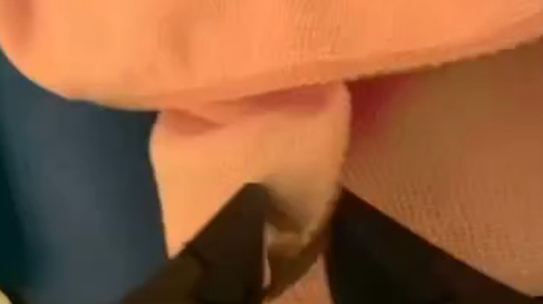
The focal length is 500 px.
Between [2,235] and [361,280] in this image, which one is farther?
[2,235]

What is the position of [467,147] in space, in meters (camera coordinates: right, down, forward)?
(0.048, -0.001, 0.126)

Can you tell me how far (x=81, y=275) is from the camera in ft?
0.678

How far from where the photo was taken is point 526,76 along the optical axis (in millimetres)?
118

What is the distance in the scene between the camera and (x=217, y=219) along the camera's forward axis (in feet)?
0.280

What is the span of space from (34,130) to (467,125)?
0.617 ft

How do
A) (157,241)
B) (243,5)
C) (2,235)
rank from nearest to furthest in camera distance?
1. (243,5)
2. (157,241)
3. (2,235)

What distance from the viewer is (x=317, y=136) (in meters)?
0.102

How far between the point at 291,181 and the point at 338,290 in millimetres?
23

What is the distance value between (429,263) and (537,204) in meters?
0.060

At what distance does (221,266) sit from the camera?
6.9 cm

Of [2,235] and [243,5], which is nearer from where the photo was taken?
[243,5]

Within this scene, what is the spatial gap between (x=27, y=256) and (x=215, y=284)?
0.199 meters

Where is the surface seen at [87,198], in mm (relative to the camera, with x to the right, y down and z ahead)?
(-76, 19, 205)

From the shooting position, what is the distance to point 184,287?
0.063 m

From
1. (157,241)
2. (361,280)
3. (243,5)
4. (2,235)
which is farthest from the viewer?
(2,235)

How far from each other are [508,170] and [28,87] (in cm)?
20.5

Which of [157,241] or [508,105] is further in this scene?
[157,241]

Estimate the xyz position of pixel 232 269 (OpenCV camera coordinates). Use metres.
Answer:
(-0.005, 0.016, 0.069)

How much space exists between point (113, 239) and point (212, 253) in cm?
13.6

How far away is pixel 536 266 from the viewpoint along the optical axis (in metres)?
0.118

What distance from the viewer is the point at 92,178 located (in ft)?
0.667

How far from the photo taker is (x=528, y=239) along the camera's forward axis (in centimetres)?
11.8
